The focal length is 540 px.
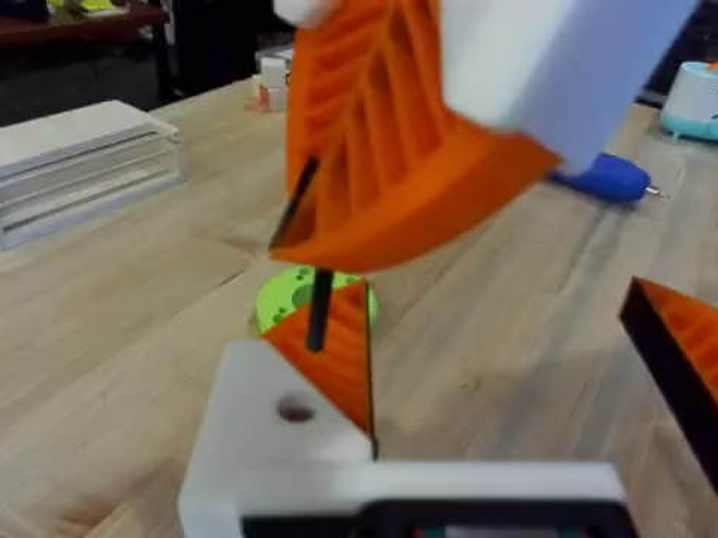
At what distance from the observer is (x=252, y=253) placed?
472 millimetres

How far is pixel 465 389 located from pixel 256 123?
46.3cm

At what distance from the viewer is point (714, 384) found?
15.6 cm

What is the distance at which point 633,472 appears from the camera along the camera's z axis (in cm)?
32.3

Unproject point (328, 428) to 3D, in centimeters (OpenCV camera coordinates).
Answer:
(-0.7, 3.7, 12.6)

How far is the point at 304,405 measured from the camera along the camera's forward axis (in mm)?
135

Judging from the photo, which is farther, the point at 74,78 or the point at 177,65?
the point at 74,78

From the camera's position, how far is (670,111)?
75.0cm

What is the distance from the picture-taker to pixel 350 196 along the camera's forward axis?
9.5cm

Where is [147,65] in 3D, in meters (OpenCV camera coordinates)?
(-1.287, -1.242, 3.358)

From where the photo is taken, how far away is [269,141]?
2.142 feet

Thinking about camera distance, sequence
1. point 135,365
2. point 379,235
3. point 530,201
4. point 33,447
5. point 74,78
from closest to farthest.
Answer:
1. point 379,235
2. point 33,447
3. point 135,365
4. point 530,201
5. point 74,78

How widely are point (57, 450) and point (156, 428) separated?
0.053 metres

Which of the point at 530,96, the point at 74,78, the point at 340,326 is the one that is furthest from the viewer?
the point at 74,78

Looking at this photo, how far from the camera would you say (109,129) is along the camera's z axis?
519 millimetres

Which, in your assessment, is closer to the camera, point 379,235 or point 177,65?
point 379,235

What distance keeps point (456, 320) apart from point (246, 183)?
0.905ft

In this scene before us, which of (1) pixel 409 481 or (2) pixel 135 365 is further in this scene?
(2) pixel 135 365

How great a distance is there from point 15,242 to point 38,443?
0.211 metres

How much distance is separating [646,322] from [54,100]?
3.239 metres

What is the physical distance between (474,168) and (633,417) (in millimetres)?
346

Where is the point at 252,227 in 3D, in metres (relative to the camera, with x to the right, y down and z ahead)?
(-0.098, -0.038, 0.502)

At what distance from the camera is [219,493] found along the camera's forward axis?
12.0 cm
